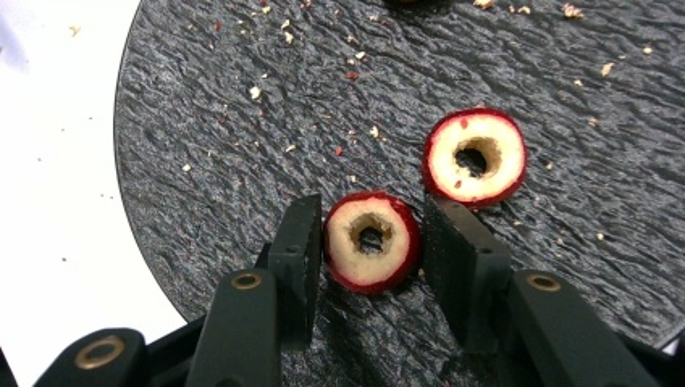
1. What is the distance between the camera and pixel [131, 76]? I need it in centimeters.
13.6 cm
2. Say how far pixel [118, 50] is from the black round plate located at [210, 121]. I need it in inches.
3.0 in
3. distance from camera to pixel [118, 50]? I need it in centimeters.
16.8 cm
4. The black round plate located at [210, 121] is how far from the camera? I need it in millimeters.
137 mm
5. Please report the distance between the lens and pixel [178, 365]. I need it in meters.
0.063 m
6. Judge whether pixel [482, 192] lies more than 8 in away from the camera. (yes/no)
no
